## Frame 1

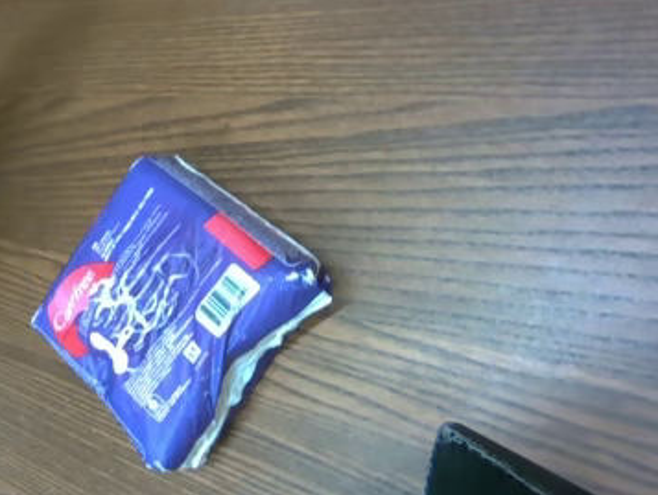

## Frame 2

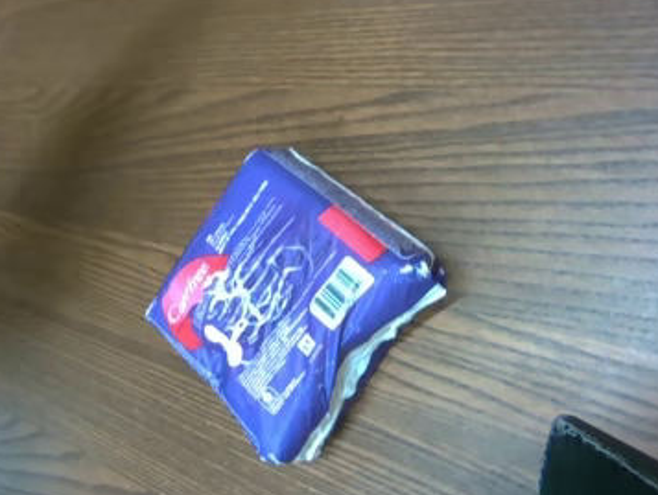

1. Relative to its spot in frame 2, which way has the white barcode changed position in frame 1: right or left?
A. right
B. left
B. left
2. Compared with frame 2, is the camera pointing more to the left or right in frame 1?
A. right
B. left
A. right
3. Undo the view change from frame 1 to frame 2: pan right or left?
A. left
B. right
B. right
